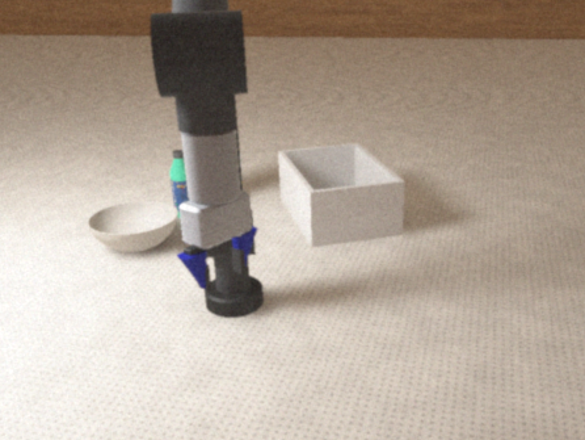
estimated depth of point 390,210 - 1.292 metres
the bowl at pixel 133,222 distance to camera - 1.386 metres
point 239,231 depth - 0.670 metres
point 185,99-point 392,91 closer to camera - point 185,99
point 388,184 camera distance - 1.269 metres
